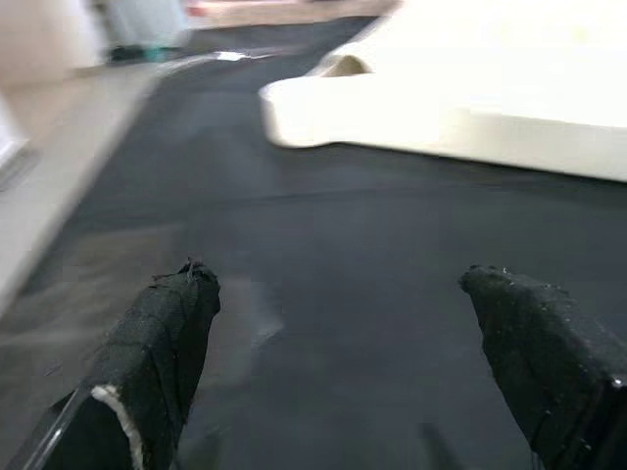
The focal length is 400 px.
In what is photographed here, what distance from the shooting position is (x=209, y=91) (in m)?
0.423

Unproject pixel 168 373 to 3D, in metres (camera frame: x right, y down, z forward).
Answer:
(-0.027, 0.025, 0.072)

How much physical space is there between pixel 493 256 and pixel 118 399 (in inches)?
8.03

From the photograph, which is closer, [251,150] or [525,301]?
[525,301]

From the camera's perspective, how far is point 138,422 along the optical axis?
63mm

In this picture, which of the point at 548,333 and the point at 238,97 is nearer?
the point at 548,333

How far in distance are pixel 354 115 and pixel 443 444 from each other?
0.781ft

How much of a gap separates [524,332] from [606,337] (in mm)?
14

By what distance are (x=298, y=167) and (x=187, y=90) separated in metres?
0.210

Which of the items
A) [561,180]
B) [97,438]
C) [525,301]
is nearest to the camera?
[97,438]

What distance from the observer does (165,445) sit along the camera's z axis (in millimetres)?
71

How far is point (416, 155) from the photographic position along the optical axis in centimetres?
30.6

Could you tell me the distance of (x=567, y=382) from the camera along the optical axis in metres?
0.066

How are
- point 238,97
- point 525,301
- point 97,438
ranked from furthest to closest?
1. point 238,97
2. point 525,301
3. point 97,438

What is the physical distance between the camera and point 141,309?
0.072 meters

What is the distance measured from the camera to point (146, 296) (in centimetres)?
7.7

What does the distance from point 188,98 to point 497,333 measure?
1.309ft

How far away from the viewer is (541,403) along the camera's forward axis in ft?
0.241

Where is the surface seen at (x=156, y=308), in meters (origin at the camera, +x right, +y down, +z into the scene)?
(-0.029, 0.013, 0.073)

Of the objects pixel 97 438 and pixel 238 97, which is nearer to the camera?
pixel 97 438

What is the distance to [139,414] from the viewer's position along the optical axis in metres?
0.063

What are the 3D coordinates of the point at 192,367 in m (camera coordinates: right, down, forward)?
(-0.025, 0.027, 0.082)
